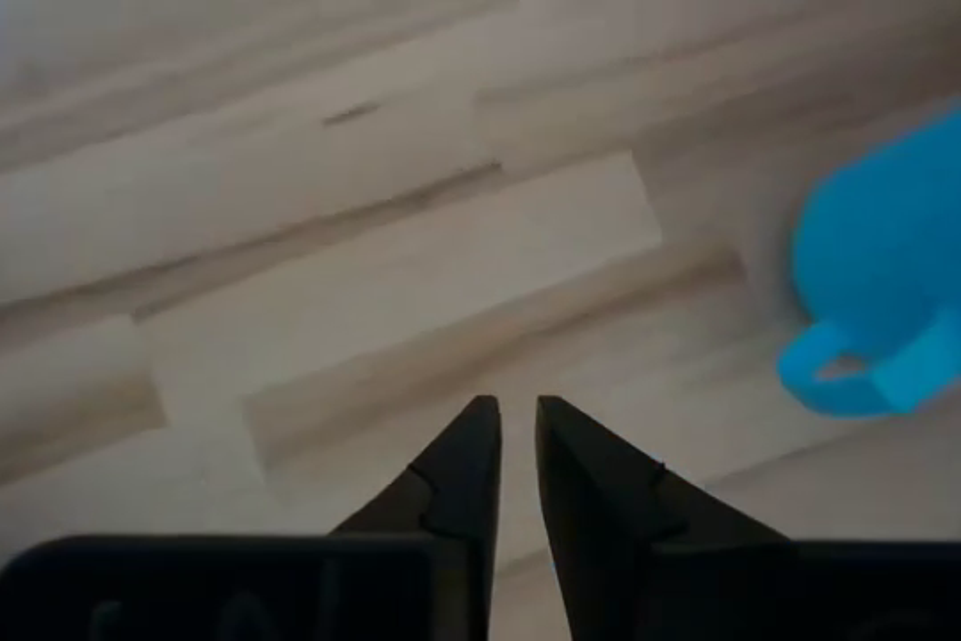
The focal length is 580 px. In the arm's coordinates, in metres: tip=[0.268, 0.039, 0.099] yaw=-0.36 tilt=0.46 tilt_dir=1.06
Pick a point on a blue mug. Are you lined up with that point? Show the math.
Blue mug: pixel (912, 267)
Going straight down, the gripper lands at: (471, 406)
Gap right in the picture ≈ 0.121 m
Gap up in the picture ≈ 0.041 m
Picture right, in the arm's axes = (cos(yaw), sin(yaw)) = (cos(-0.36), sin(-0.36)) = (0.936, -0.352)
Picture up, in the arm's axes = (-sin(yaw), cos(yaw)) = (0.352, 0.936)
Move = gap right · picture right + gap up · picture up = 0.121 · (0.936, -0.352) + 0.041 · (0.352, 0.936) = (0.128, -0.004) m
New position = tip + move = (0.268, 0.039) + (0.128, -0.004) = (0.396, 0.035) m
Distance to move = √(0.128² + (-0.004)²) = 0.128 m
Lined up (within 0.02 m)? 0.128 ≥ 0.02, so no
